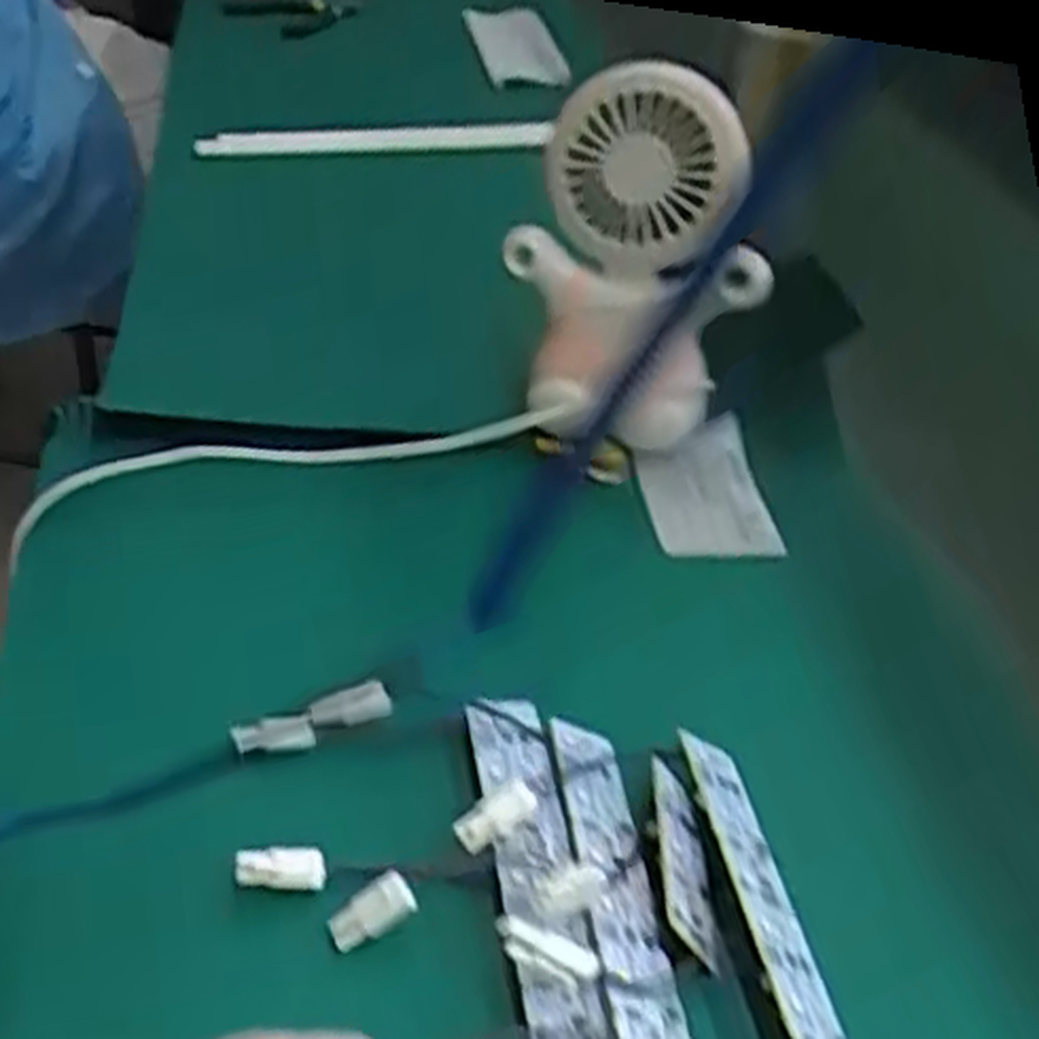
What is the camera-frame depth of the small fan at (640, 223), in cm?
53.1
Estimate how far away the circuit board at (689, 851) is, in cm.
37.4
